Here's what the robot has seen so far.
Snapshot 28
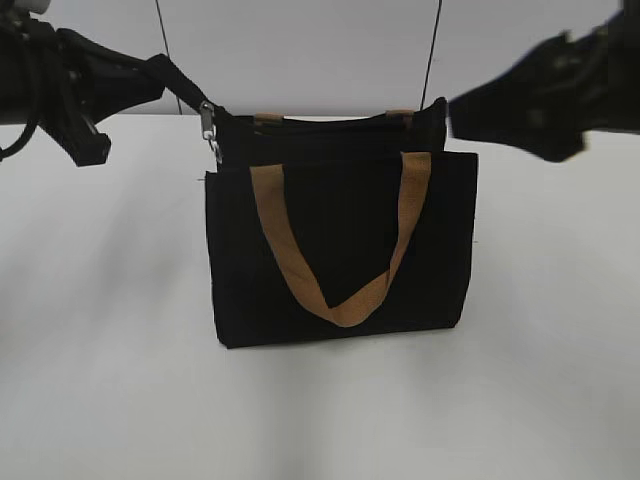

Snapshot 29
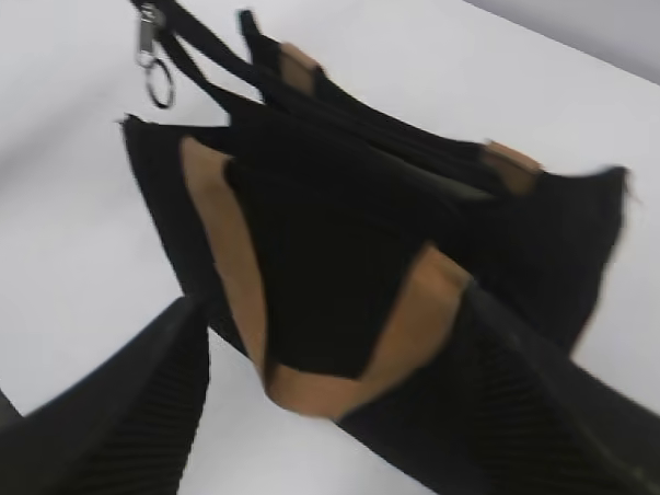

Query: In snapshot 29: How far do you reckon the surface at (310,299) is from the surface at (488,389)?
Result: 183 mm
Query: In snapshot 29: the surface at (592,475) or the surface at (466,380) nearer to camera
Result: the surface at (592,475)
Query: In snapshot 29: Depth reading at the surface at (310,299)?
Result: 278 mm
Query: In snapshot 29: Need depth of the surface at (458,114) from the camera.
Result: 473 mm
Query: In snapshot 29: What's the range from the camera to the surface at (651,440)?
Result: 68 mm
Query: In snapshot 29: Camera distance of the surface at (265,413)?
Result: 382 mm
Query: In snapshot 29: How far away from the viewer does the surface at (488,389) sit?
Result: 99 mm
